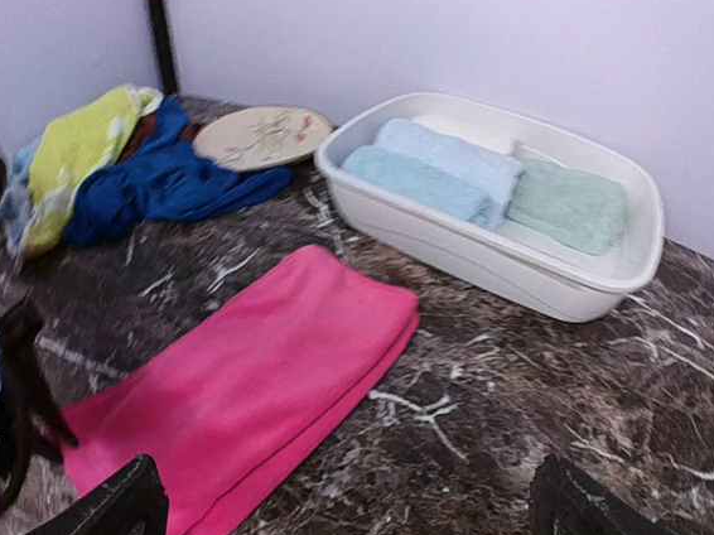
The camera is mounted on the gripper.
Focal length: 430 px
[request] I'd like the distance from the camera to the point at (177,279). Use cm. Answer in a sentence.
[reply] Relative to the camera, the point at (177,279) sits at a depth of 40.8 centimeters.
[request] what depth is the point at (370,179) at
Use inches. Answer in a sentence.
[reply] The point at (370,179) lies at roughly 17.0 inches from the camera.
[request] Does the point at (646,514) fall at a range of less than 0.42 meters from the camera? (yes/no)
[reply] yes
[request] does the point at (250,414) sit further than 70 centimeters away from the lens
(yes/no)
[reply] no
